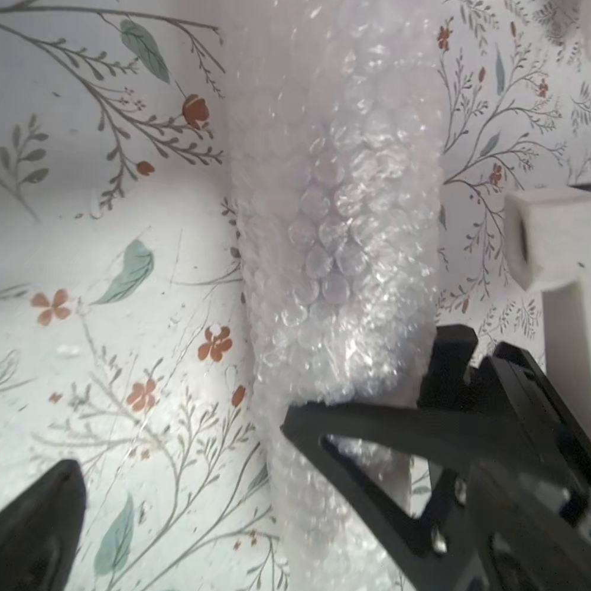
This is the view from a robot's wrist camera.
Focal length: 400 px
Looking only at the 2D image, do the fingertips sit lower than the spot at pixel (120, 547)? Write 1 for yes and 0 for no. 0
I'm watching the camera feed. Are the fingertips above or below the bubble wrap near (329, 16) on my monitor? below
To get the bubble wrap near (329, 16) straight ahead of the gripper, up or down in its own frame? up
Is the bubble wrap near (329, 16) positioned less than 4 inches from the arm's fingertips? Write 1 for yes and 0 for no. 0
